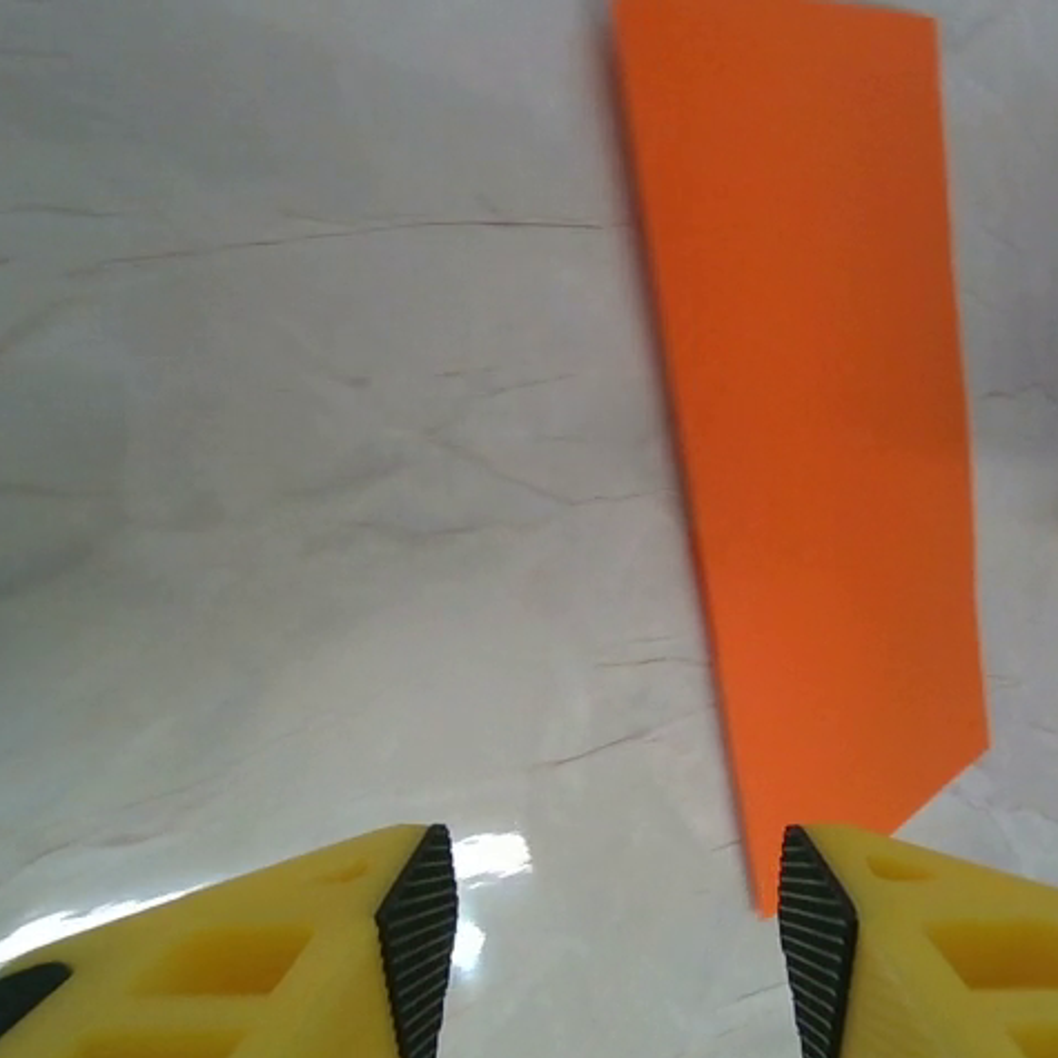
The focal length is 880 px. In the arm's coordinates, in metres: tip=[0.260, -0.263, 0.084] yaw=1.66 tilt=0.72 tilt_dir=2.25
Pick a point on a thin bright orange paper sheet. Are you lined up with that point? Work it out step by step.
Thin bright orange paper sheet: pixel (782, 116)
Going straight down, the gripper lands at: (380, 727)
Offset right in the picture: about 0.089 m
Offset up in the picture: about 0.116 m
Picture right, in the arm's axes = (cos(yaw), sin(yaw)) = (cos(1.66), sin(1.66)) = (-0.089, 0.996)
Picture up, in the arm's axes = (-sin(yaw), cos(yaw)) = (-0.996, -0.089)
Move = offset right * picture right + offset up * picture up = 0.089 * (-0.089, 0.996) + 0.116 * (-0.996, -0.089) = (-0.123, 0.078) m
New position = tip + move = (0.260, -0.263) + (-0.123, 0.078) = (0.137, -0.185) m
Distance to move = sqrt((-0.123)^2 + 0.078^2) = 0.146 m
Lined up (within 0.02 m)? 0.146 >= 0.02, so no
